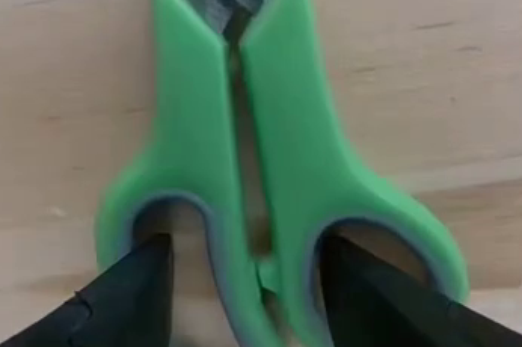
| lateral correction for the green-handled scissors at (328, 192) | Right. |
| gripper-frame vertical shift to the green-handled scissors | 2.1 centimeters up. |
